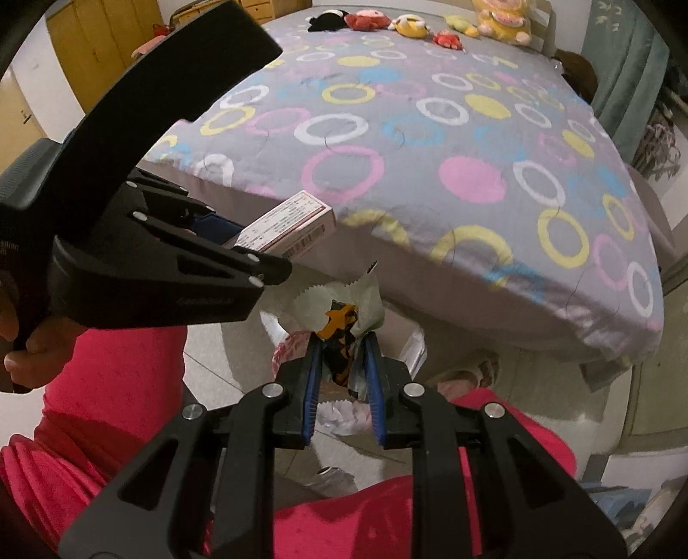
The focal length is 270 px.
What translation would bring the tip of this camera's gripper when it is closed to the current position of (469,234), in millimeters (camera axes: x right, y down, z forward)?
(149, -86, 159)

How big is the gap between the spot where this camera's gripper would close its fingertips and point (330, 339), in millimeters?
20

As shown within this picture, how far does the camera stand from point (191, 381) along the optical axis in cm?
62.3

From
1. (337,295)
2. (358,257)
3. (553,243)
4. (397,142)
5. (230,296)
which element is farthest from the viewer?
(358,257)

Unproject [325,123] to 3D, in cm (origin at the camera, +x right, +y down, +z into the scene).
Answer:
(-2.9, -24.2, 36.8)

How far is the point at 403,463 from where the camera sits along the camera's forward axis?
1.734 ft

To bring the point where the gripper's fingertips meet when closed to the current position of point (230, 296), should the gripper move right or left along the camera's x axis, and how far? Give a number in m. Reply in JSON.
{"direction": "left", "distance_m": 0.041}

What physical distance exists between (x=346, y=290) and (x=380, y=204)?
202mm

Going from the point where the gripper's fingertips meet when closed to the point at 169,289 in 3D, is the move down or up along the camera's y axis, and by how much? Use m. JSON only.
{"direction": "up", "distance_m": 0.033}

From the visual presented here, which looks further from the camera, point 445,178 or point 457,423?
point 445,178

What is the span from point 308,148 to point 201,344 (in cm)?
62.2

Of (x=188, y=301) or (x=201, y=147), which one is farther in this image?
(x=201, y=147)

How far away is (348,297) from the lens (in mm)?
134

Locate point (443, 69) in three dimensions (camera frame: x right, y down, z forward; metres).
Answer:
(0.281, -0.586, 0.538)

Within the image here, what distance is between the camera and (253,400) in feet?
0.224

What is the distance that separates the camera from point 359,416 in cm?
39.8

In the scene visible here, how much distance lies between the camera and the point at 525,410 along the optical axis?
0.562 metres

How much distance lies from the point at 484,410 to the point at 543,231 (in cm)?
32.5

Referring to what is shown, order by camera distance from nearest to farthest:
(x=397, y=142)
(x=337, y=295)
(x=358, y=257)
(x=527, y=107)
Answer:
(x=337, y=295)
(x=397, y=142)
(x=358, y=257)
(x=527, y=107)

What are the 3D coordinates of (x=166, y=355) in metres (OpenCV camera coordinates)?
(-0.185, 0.082, 0.222)

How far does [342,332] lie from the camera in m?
0.116

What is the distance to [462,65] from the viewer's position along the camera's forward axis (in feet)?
1.909

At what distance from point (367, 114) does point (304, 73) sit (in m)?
0.270

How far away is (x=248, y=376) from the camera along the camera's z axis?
63.6 centimetres

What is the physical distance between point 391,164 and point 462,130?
0.620 ft

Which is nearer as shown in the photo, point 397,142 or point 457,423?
point 457,423

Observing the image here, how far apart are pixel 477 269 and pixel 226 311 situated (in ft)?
0.981
